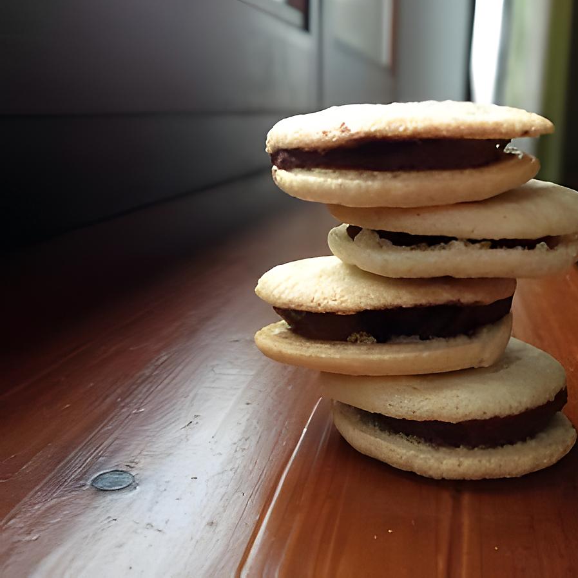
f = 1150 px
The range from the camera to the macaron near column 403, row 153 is 196 millimeters.
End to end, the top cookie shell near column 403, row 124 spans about 47 millimeters.
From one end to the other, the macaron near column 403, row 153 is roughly 48 millimeters.
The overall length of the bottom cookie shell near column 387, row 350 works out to 43 millimeters.
